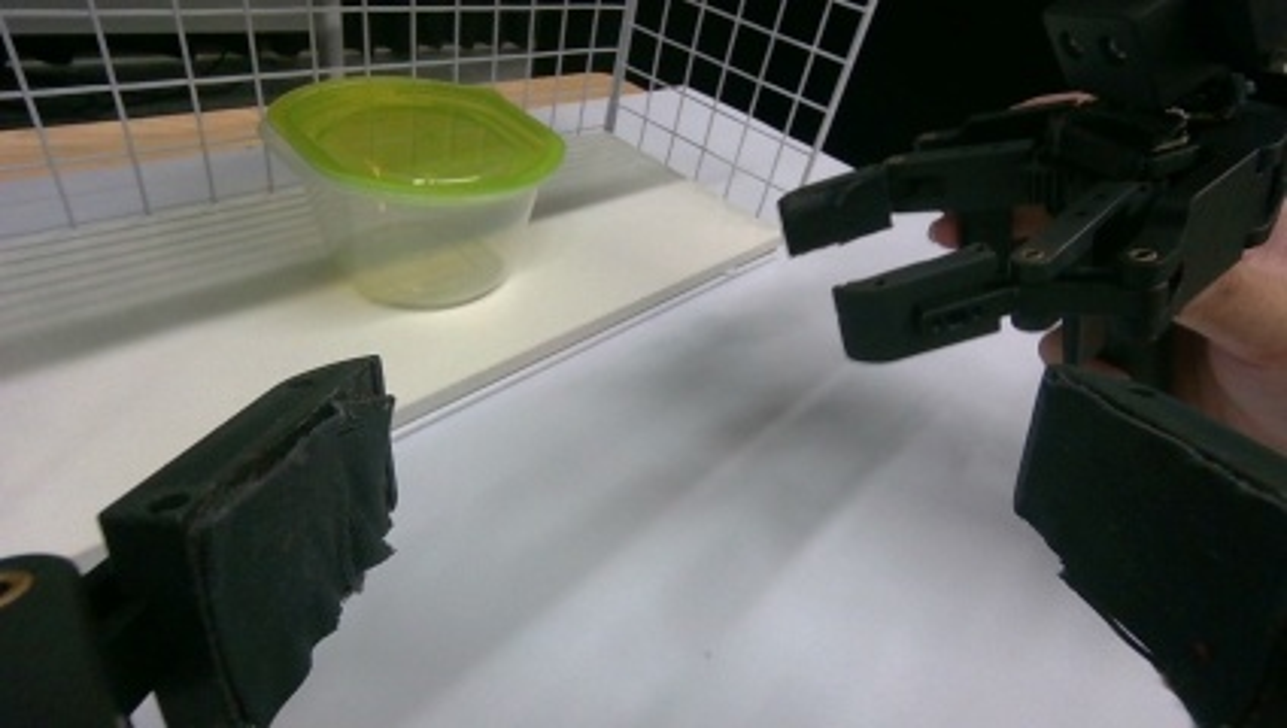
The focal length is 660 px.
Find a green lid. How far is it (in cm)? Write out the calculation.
Position in the image: (411, 183)
Edges: (270, 126), (563, 148)
Size in the image = √((563 − 270)² + (148 − 126)²) = 294 px
Real size ≈ 10.9 cm
Depth = focal length × real size / size in the image = 660 × 10.9 / 294 = 24.5 cm
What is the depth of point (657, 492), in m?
0.244
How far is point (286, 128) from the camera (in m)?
0.240
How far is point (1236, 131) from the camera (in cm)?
17.5
